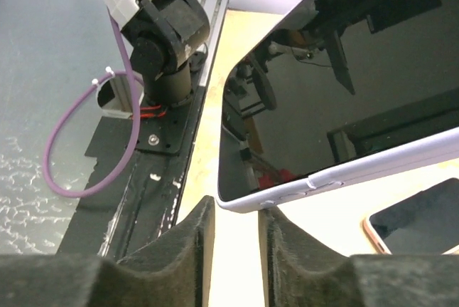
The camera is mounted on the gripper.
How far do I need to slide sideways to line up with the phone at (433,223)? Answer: Right: 222 millimetres
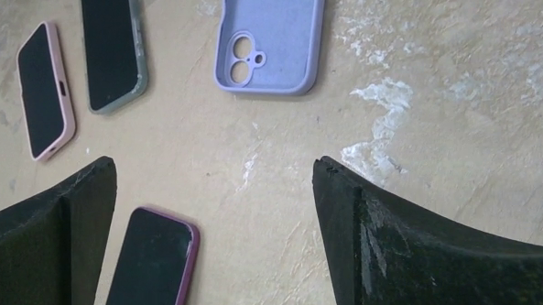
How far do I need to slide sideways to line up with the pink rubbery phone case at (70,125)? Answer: Left: 147 millimetres
